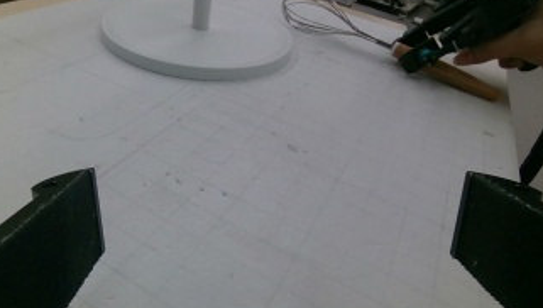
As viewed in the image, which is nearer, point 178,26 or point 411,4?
point 178,26

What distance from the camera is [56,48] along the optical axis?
1.093ft

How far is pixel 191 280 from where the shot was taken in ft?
0.58

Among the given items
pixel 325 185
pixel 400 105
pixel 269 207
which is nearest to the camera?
pixel 269 207

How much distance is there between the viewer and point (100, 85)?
29.7 cm

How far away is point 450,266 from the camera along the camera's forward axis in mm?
219

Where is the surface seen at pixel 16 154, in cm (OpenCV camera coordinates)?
(-16.0, 0.0, 21.6)

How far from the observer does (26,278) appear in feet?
0.20

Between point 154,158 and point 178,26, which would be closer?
point 154,158

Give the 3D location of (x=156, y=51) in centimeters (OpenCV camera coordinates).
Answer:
(-10.8, -9.6, 34.0)

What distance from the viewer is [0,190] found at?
0.632 ft

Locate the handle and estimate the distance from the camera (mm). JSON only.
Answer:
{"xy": [457, 80], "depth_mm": 424}

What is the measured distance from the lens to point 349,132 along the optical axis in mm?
313

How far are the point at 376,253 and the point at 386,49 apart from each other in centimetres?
34.9

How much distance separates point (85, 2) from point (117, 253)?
382 millimetres

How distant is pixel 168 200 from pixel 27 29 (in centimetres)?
27.9

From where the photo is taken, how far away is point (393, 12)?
290.9 centimetres

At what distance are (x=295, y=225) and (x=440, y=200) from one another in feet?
0.37
